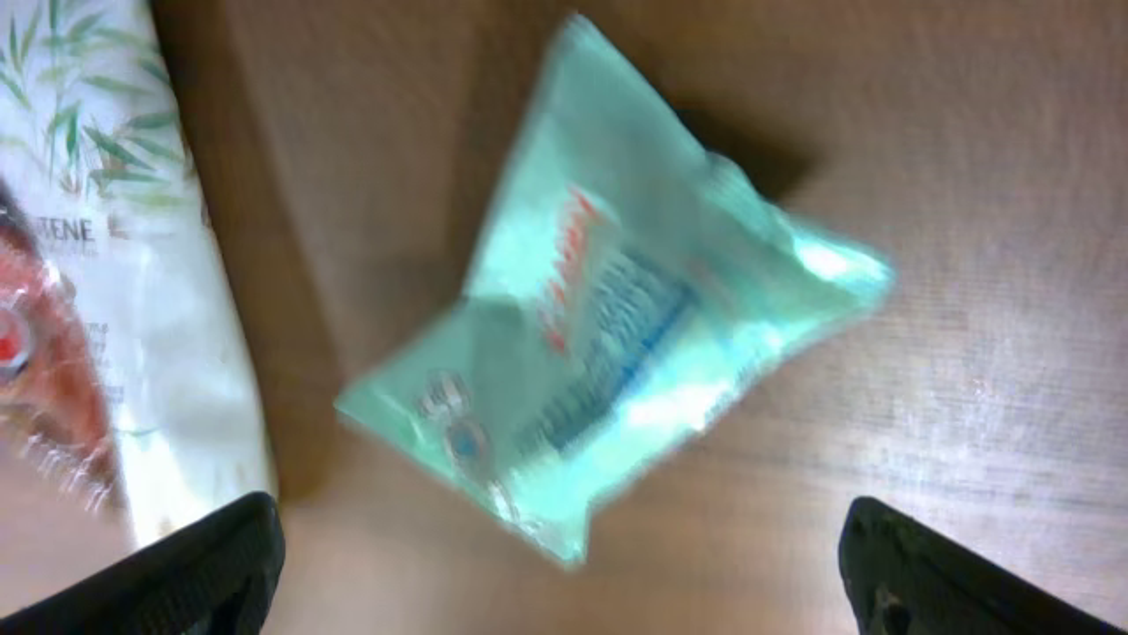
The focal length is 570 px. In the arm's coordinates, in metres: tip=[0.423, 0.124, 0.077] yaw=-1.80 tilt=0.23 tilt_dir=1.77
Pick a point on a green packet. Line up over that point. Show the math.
Green packet: at (653, 288)
Going straight down, the gripper lands at: (595, 389)
Error right in the picture ≈ 0.010 m
Error up in the picture ≈ 0.024 m
Picture right, in the arm's axes = (cos(yaw), sin(yaw)) = (cos(-1.80), sin(-1.80)) = (-0.227, -0.974)
Picture up, in the arm's axes = (-sin(yaw), cos(yaw)) = (0.974, -0.227)
Move = error right · picture right + error up · picture up = 0.010 · (-0.227, -0.974) + 0.024 · (0.974, -0.227) = (0.021, -0.015) m
New position = tip + move = (0.423, 0.124) + (0.021, -0.015) = (0.444, 0.109) m
Length of the move = √(0.021² + (-0.015)²) = 0.026 m
Lined up already (within 0.02 m)? 0.026 ≥ 0.02, so no
